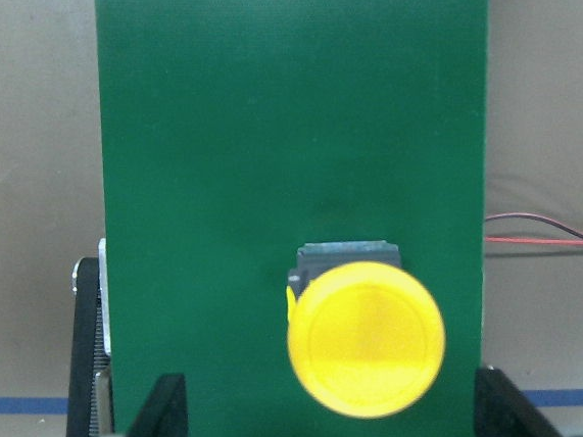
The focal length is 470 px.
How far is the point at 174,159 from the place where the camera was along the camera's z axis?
7.17 inches

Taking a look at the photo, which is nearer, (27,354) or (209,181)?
(209,181)

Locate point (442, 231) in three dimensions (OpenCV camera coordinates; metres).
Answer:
(0.059, 0.005, 0.185)

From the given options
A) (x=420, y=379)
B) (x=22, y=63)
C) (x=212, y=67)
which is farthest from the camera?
(x=22, y=63)

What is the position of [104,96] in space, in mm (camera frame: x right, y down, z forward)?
(-71, -46, 179)

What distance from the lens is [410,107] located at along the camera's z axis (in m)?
0.180

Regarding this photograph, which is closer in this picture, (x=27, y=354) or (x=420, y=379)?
(x=420, y=379)

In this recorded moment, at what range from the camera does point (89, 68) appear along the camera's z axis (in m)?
0.250

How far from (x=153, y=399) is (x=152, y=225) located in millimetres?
75

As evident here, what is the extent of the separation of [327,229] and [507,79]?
0.142 m

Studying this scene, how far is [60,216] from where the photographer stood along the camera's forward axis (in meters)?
0.259

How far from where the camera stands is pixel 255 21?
0.177 m

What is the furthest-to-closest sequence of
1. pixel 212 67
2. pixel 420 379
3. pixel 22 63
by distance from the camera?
pixel 22 63 > pixel 212 67 > pixel 420 379

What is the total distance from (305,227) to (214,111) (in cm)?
5.6

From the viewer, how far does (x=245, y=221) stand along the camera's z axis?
185 mm

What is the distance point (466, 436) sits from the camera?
0.638ft

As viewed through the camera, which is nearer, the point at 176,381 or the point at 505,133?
the point at 176,381

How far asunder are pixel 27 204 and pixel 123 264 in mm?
109

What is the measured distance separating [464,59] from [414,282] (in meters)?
0.092

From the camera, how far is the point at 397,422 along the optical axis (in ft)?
0.640

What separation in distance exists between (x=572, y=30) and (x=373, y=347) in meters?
0.214

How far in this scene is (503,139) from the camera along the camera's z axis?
9.96 inches

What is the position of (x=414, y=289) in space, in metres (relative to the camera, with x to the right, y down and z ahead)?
(0.035, 0.020, 0.137)
